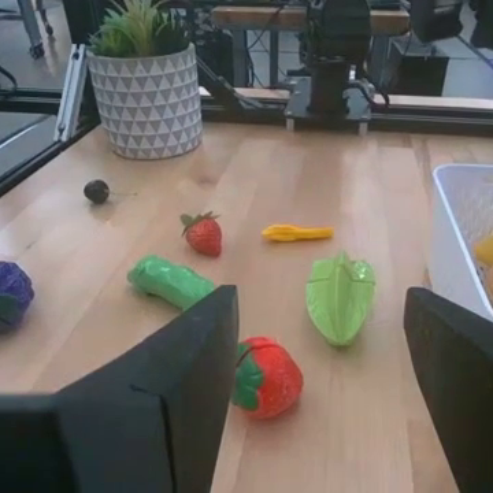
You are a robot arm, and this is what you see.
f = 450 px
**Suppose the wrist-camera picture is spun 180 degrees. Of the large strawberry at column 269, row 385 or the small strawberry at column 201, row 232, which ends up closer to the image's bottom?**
the small strawberry

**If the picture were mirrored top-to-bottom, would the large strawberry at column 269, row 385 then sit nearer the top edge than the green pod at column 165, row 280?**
yes

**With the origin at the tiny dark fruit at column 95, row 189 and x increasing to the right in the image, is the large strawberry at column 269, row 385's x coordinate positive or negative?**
positive

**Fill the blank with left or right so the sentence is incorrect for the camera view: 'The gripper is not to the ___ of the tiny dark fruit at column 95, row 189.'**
right

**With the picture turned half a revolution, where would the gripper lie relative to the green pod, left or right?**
left

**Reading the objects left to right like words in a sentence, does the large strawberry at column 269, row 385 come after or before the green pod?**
after

